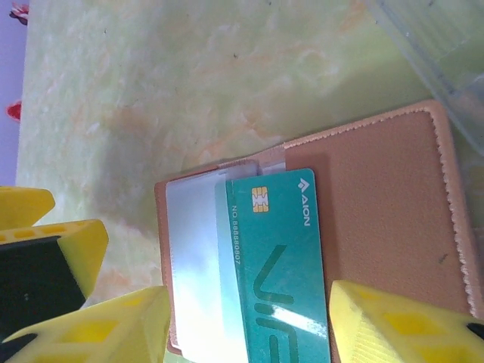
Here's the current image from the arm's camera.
After a horizontal flip of the picture, would the wallet sit further to the right or left than the teal card near (273, 208)? left
On the horizontal interval spanning the centers of the wallet and the teal card near (273, 208), which end, right or left, is the wallet at? right
